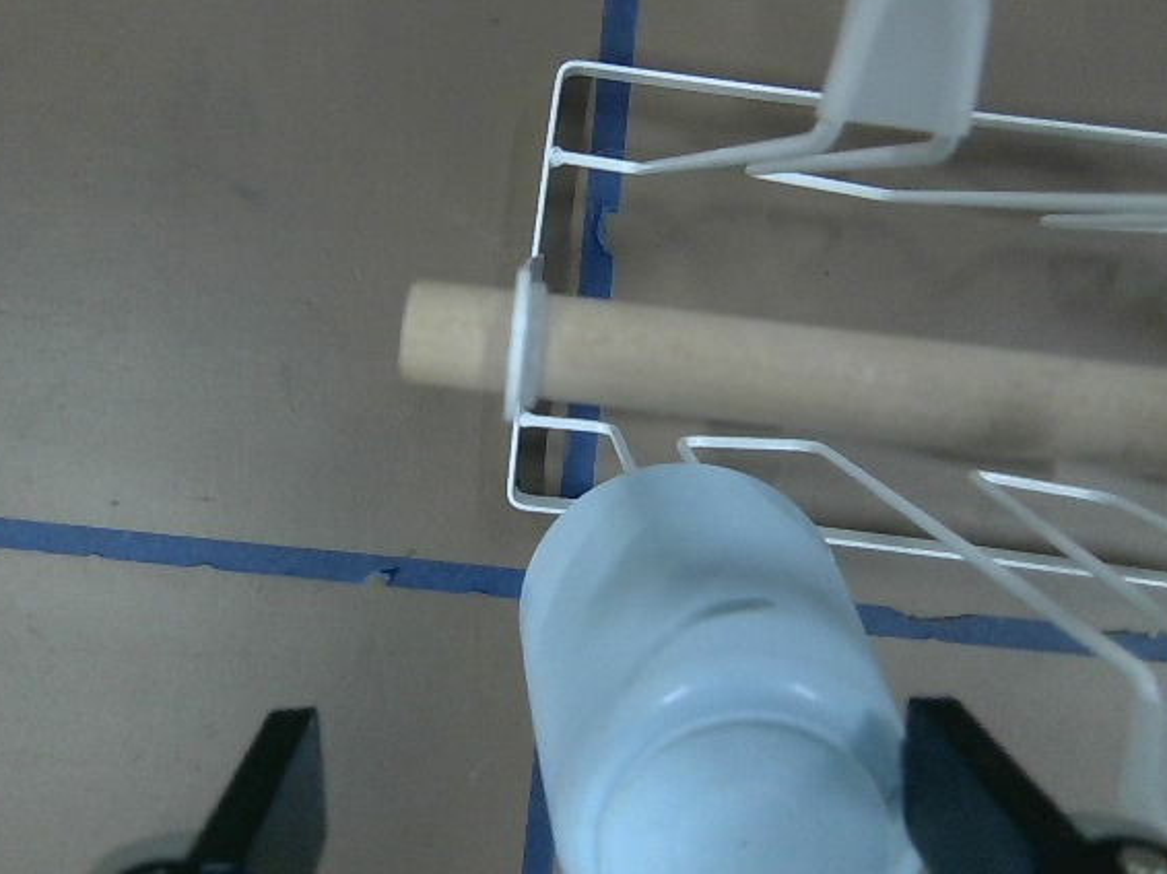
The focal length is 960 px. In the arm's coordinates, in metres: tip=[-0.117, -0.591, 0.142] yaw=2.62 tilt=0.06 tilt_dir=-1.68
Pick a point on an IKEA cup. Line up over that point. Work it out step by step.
IKEA cup: pixel (697, 668)
Where the gripper would land: (606, 724)
Gap right in the picture ~ 0.014 m
Gap up in the picture ~ 0.014 m
Picture right, in the arm's axes = (cos(yaw), sin(yaw)) = (cos(2.62), sin(2.62)) = (-0.867, 0.498)
Picture up, in the arm's axes = (-sin(yaw), cos(yaw)) = (-0.498, -0.867)
Move = gap right * picture right + gap up * picture up = 0.014 * (-0.867, 0.498) + 0.014 * (-0.498, -0.867) = (-0.019, -0.005) m
New position = tip + move = (-0.117, -0.591) + (-0.019, -0.005) = (-0.136, -0.596) m
Length of the move = sqrt((-0.019)**2 + (-0.005)**2) = 0.01965 m
Lined up already (within 0.02 m)? 0.01965 < 0.02, so yes
